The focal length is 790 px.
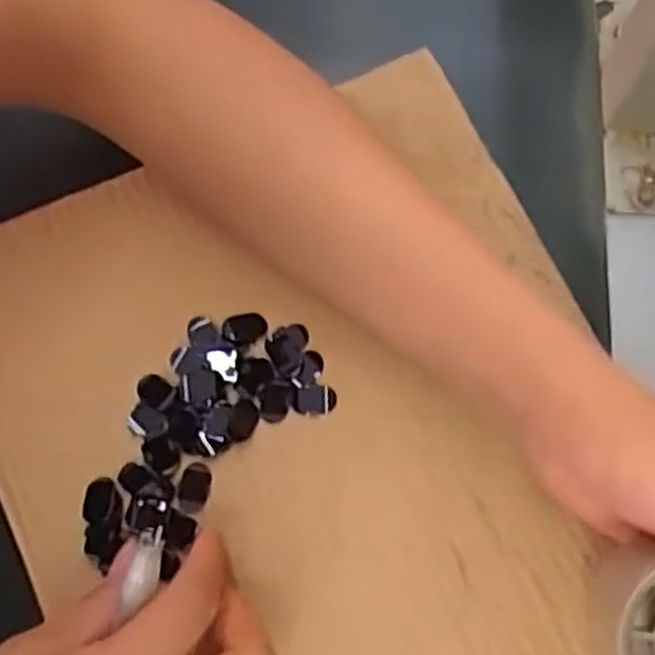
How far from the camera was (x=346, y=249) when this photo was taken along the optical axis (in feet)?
1.038

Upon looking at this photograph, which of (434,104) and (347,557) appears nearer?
(347,557)

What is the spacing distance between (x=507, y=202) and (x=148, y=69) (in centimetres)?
17.5

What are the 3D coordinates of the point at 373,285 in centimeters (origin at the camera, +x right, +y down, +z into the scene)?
(2.0, -1.7, 31.4)

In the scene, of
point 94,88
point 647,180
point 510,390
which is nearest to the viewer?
point 510,390

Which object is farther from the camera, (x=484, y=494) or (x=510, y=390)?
(x=484, y=494)

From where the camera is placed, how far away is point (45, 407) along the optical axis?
1.206 feet

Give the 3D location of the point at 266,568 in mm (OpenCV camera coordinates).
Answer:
(-25, 105, 347)

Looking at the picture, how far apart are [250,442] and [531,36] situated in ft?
0.895

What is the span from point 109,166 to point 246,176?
0.351 ft

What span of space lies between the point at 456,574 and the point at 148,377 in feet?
0.533

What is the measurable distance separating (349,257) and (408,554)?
13.4cm

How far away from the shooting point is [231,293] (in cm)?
37.4

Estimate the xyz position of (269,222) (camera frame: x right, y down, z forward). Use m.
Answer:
(-0.022, -0.044, 0.333)

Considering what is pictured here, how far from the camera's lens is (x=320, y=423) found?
1.178 ft

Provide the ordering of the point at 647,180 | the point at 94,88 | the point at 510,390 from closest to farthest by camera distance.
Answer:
the point at 510,390 → the point at 94,88 → the point at 647,180

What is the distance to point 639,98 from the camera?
0.364 metres

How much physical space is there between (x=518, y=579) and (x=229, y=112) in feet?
0.754

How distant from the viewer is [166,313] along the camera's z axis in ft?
1.217

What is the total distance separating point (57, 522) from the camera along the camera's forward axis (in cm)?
35.9

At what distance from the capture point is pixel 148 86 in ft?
1.030

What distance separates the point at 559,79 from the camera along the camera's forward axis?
16.82 inches
